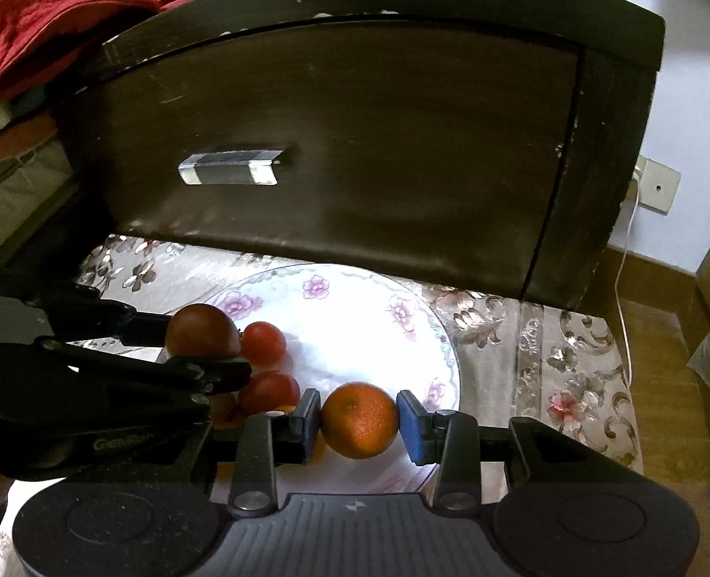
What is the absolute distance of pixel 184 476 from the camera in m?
0.06

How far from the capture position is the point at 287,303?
0.788 feet

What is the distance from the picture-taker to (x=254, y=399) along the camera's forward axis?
175 mm

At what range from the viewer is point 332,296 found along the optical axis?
9.33 inches

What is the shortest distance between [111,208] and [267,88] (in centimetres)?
27.7

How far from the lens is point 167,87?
213mm

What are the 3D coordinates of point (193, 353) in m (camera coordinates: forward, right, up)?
(0.158, -0.080, -0.031)

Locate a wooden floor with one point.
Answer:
[663, 338]

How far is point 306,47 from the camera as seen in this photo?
17.3 cm

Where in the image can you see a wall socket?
(656, 184)

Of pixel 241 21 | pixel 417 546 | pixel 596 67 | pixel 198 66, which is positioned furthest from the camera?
pixel 198 66

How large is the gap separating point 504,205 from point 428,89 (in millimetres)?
86

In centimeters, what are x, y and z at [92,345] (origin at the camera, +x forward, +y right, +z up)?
(24.6, -23.5, -4.7)

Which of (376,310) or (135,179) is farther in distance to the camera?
(135,179)

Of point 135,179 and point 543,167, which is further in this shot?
point 135,179

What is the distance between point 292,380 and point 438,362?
0.08m

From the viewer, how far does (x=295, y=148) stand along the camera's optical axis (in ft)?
0.74

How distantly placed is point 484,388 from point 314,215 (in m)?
0.17

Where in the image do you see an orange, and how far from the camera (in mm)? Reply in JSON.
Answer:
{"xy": [358, 419], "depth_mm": 119}

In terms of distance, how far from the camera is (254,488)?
5.8cm
